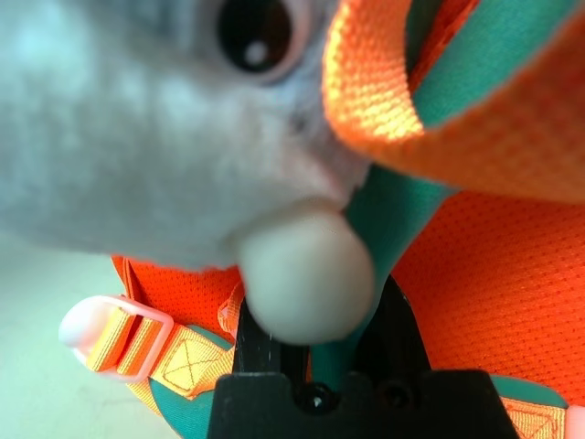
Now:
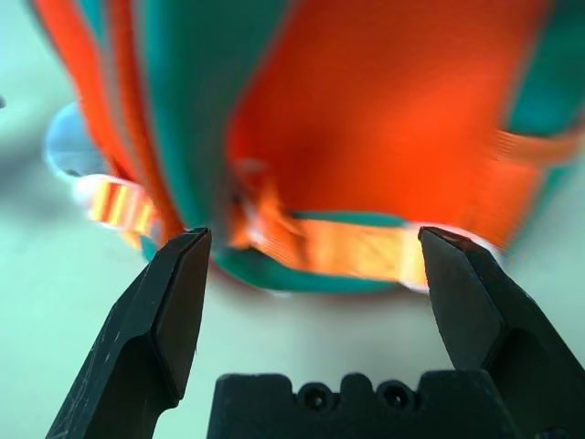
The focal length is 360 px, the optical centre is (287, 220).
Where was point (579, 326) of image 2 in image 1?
out of view
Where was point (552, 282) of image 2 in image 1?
out of view
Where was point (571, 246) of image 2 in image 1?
out of view
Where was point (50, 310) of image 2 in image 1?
out of view
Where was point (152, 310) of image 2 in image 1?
on the gripper
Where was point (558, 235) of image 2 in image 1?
out of view
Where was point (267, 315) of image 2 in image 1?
out of view
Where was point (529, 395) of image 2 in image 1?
on the gripper
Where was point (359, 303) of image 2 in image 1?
out of view
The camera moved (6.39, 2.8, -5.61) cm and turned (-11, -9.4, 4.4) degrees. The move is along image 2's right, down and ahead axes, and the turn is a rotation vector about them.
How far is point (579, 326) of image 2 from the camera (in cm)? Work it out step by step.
Same point in image 1: out of view, so can't triangulate
Depth by eye ~ 20.5 cm
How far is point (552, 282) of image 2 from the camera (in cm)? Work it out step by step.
Same point in image 1: out of view, so can't triangulate
Depth by eye ~ 22.0 cm
